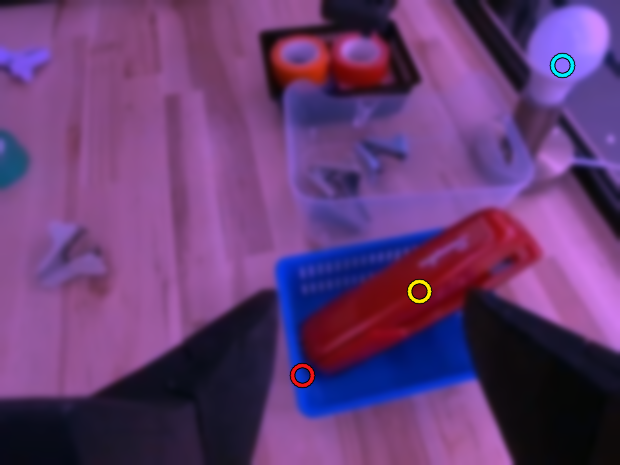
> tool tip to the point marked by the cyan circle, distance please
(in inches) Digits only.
12.4
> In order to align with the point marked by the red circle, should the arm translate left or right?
left
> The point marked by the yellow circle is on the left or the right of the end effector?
right
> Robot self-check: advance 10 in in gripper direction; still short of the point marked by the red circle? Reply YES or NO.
NO
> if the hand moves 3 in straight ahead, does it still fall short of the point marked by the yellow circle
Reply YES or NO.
YES
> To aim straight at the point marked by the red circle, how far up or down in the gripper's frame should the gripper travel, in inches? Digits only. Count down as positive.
+5.1
